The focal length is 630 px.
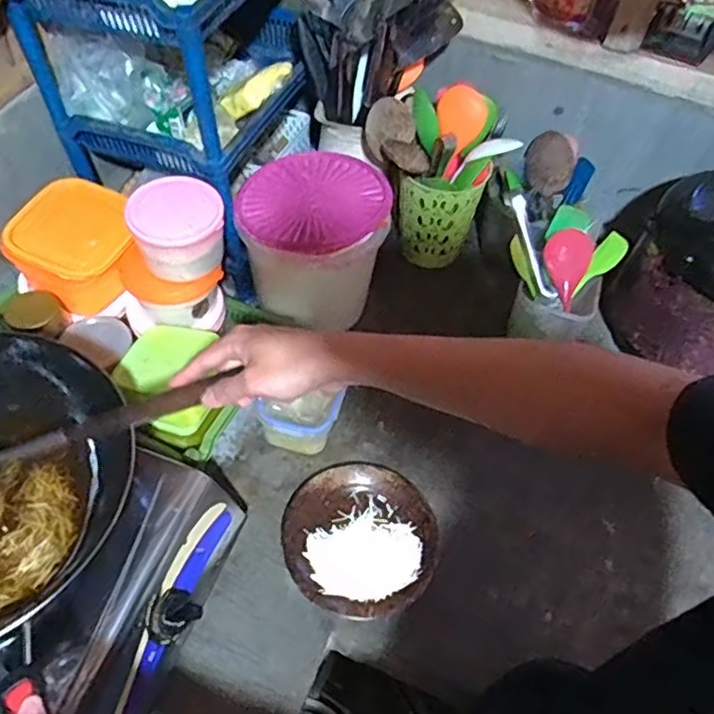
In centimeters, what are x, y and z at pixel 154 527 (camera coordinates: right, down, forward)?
(-21.4, 18.0, 66.7)

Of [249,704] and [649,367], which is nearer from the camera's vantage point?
[649,367]

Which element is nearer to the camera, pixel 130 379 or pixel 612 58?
pixel 130 379

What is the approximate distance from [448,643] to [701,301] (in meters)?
0.540

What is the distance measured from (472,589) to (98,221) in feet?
2.165

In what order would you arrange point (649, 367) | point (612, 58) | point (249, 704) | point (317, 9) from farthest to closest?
point (612, 58)
point (317, 9)
point (249, 704)
point (649, 367)

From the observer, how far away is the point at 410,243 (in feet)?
3.482

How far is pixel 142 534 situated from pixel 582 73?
2.911ft

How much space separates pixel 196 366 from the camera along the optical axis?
52.2 cm

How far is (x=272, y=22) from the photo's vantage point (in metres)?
1.039

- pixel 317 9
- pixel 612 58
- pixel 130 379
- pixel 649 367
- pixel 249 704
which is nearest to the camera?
pixel 649 367

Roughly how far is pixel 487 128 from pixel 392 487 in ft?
1.750

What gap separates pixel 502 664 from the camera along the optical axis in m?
0.721

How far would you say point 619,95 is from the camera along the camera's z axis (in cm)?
95.6

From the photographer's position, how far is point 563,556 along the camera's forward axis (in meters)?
0.814

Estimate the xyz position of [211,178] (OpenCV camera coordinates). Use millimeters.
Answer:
(-189, -232, 820)

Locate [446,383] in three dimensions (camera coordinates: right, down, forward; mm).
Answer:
(70, 21, 489)

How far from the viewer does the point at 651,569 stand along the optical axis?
809 millimetres

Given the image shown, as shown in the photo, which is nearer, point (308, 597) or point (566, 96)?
point (308, 597)

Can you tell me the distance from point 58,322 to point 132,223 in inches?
7.26

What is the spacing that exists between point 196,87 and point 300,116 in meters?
0.467

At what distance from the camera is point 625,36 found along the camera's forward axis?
35.75 inches

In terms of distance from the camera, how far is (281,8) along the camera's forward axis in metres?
1.016
